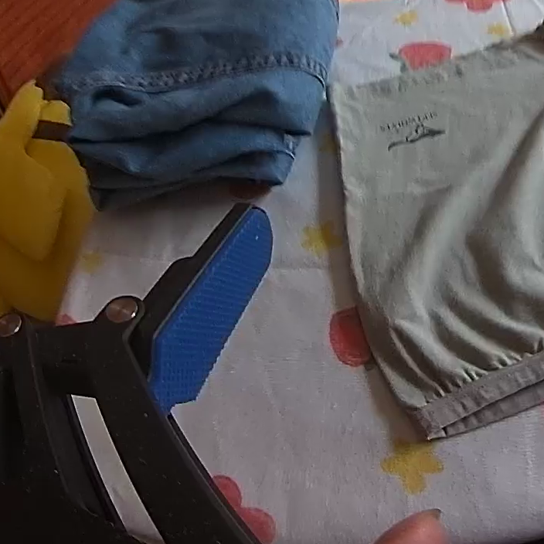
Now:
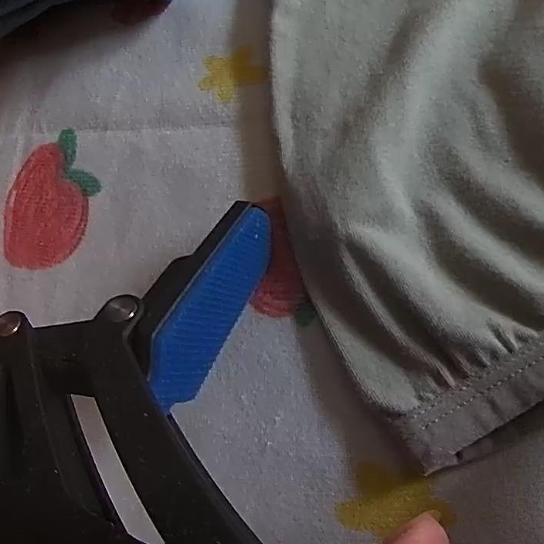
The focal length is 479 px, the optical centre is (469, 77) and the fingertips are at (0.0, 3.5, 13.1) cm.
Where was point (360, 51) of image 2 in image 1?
[398, 230]
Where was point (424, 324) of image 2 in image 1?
[430, 366]
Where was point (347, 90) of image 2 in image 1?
[392, 252]
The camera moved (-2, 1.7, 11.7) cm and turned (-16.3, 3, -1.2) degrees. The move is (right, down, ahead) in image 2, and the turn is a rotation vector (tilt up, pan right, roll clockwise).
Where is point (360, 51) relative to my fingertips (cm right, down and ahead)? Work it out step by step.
In image 1: (398, 230)
Lens distortion: too large to triangulate
Depth ≈ 14.6 cm
Right of the camera = (x − centre x) × depth / focal length = (360 − 469) × 14.6 / 479 = -3.3 cm
Down from the camera = (y − centre y) × depth / focal length = (51 − 77) × 14.6 / 479 = -0.8 cm
From the fingertips = (right, down, depth) − fingertips = (-3.3, -0.8, 14.6) − (0.0, 3.5, 13.1) = (-3.3, -4.3, 1.5) cm
Between the fingers? no
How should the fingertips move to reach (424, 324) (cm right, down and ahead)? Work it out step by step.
In image 1: (430, 366)
Lens distortion: too large to triangulate
Depth ≈ 9.5 cm
Right of the camera ≈ -1.0 cm
Down from the camera ≈ 5.5 cm
From the fingertips = (right, down, depth) − fingertips = (-1.0, 5.5, 9.5) − (0.0, 3.5, 13.1) = (-1.0, 2.0, -3.6) cm
Between the fingers? maybe
